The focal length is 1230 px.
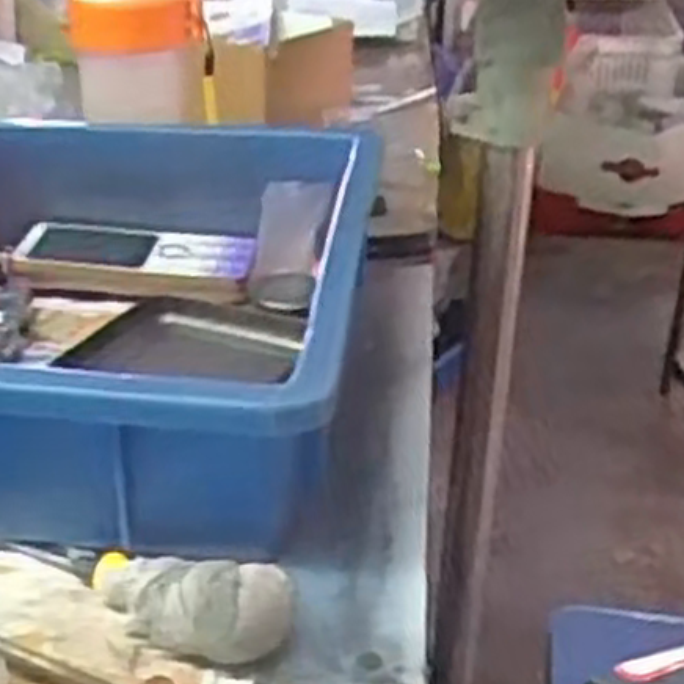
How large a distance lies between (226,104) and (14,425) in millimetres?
500

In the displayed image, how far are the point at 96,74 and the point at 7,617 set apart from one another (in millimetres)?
402

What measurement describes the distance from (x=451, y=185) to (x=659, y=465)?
993 millimetres

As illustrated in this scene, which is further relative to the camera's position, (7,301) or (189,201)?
(189,201)

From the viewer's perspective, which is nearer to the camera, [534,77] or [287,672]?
[287,672]

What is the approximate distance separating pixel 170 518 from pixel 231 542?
23 mm

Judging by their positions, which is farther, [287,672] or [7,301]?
[7,301]

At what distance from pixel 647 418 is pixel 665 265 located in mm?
682

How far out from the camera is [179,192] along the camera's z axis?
64.4cm

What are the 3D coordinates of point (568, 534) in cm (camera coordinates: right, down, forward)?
(28.1, 24.1, 156.6)

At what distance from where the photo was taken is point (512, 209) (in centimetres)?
85.9

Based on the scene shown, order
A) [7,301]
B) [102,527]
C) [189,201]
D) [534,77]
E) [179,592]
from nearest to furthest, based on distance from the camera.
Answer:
[179,592] → [102,527] → [7,301] → [189,201] → [534,77]

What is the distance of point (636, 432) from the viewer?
6.011 ft

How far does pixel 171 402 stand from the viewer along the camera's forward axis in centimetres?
38.3

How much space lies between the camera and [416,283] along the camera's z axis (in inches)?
26.03

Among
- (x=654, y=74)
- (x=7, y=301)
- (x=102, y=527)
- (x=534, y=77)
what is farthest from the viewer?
(x=654, y=74)

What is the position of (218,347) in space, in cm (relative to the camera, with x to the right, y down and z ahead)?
(-5.8, 0.3, 57.3)

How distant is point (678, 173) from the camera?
249.7cm

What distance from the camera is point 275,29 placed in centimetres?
94.7

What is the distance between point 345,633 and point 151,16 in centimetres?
40.5

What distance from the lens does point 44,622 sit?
40.3cm

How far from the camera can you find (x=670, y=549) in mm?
1569

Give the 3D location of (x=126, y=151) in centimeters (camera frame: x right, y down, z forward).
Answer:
(-11.1, -9.8, 62.7)
